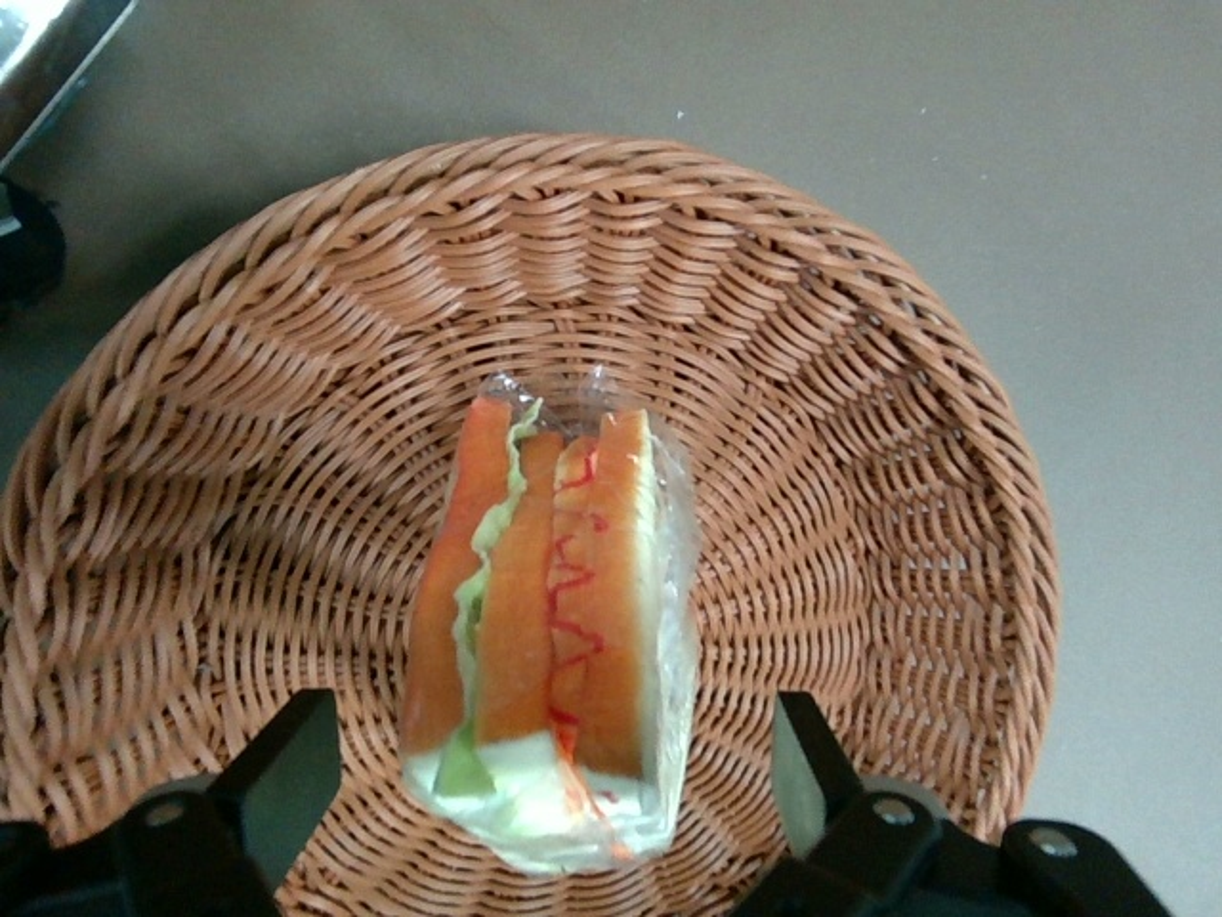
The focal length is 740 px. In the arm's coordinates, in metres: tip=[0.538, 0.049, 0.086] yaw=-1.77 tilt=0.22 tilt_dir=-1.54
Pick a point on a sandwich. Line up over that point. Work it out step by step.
Sandwich: at (554, 631)
Where the gripper would land: (561, 705)
Error right in the image ≈ -0.005 m
Error up in the image ≈ 0.028 m
Image right, in the arm's axes = (cos(yaw), sin(yaw)) = (cos(-1.77), sin(-1.77)) = (-0.198, -0.980)
Image up, in the arm's axes = (-sin(yaw), cos(yaw)) = (0.980, -0.198)
Move = error right · image right + error up · image up = -0.005 · (-0.198, -0.980) + 0.028 · (0.980, -0.198) = (0.028, -0.001) m
New position = tip + move = (0.538, 0.049) + (0.028, -0.001) = (0.566, 0.048) m
Length of the move = √(0.028² + (-0.001)²) = 0.028 m
Lined up before the move (within 0.02 m)? 0.028 ≥ 0.02, so no
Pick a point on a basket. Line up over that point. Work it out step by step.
Basket: at (230, 476)
Where the gripper would land: (561, 705)
Error right in the image ≈ -0.083 m
Error up in the image ≈ 0.047 m
Image right, in the arm's axes = (cos(yaw), sin(yaw)) = (cos(-1.77), sin(-1.77)) = (-0.198, -0.980)
Image up, in the arm's axes = (-sin(yaw), cos(yaw)) = (0.980, -0.198)
Move = error right · image right + error up · image up = -0.083 · (-0.198, -0.980) + 0.047 · (0.980, -0.198) = (0.062, 0.072) m
New position = tip + move = (0.538, 0.049) + (0.062, 0.072) = (0.600, 0.121) m
Length of the move = √(0.062² + 0.072²) = 0.095 m
Lined up before the move (within 0.02 m)? 0.095 ≥ 0.02, so no
